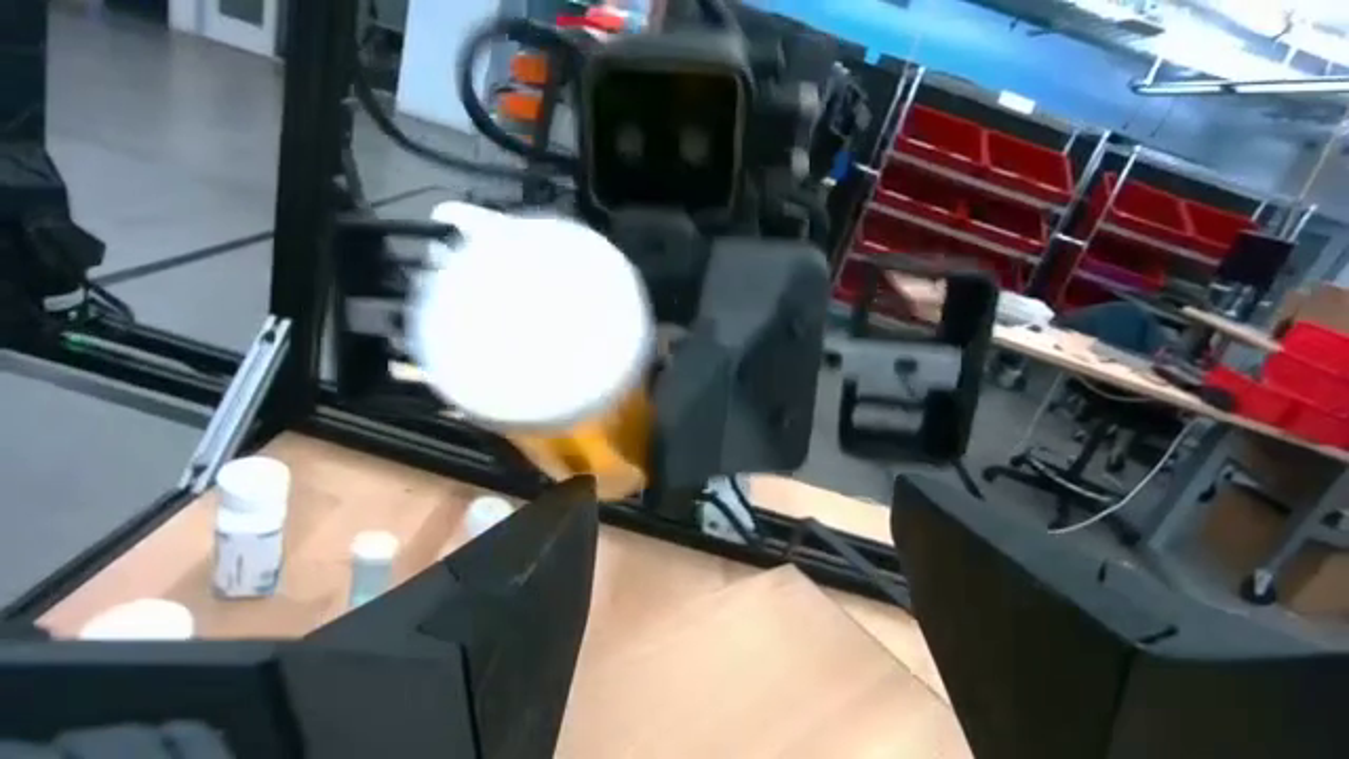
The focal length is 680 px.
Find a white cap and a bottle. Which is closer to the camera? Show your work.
White cap: pixel (152, 618), depth ≈ 33.8 cm
Bottle: pixel (249, 481), depth ≈ 42.1 cm
Comparison: 33.8 < 42.1
Closer: white cap
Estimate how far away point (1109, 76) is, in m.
4.266
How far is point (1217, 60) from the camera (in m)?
4.171
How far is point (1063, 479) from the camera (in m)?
3.072
